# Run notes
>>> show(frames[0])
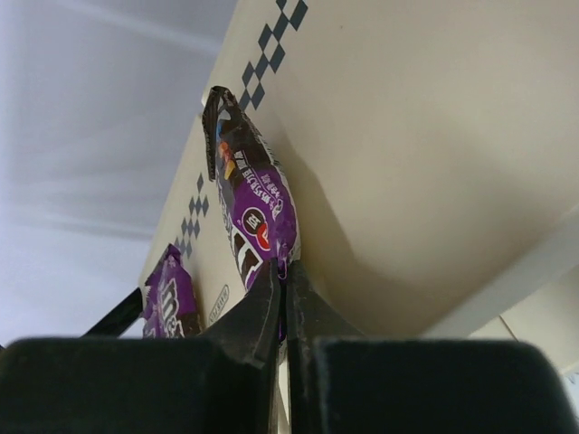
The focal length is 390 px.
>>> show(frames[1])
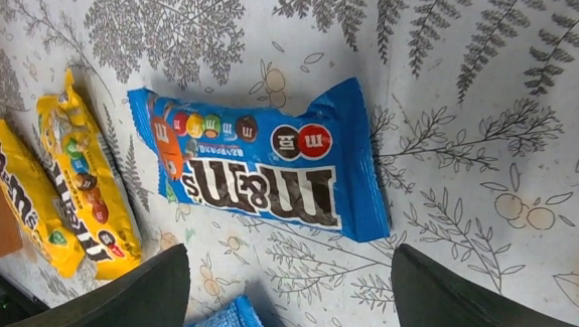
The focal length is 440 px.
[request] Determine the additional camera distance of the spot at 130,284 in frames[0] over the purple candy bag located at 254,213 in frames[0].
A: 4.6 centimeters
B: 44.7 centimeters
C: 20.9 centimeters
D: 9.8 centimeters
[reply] B
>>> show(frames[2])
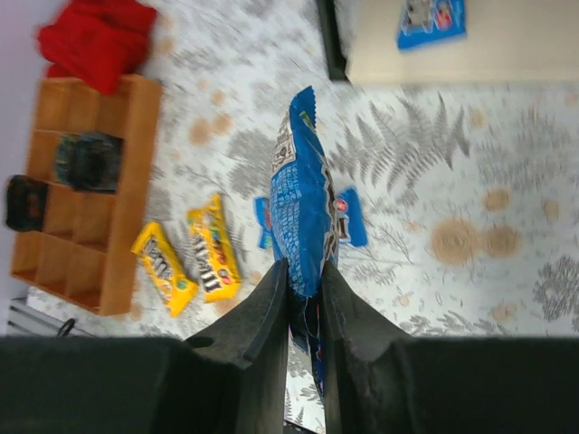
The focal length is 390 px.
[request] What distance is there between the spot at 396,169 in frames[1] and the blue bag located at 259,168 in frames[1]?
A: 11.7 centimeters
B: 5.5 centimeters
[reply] B
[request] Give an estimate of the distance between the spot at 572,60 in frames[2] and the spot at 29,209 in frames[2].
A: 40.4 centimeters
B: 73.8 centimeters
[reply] B
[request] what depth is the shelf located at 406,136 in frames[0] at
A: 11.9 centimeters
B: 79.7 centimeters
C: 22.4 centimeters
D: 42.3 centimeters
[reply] A
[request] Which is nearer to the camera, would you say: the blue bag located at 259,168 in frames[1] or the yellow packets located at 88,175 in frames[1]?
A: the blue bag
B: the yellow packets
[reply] A
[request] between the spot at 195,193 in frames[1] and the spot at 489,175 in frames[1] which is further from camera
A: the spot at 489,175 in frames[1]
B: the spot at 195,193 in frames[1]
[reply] B
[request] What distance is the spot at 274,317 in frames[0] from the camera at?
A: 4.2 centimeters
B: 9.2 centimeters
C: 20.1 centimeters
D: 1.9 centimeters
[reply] B
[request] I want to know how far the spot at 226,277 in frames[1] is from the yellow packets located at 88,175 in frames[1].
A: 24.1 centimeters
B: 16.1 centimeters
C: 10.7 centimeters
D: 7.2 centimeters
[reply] C
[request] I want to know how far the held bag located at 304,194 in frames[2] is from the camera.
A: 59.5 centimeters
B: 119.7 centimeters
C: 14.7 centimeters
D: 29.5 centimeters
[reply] C
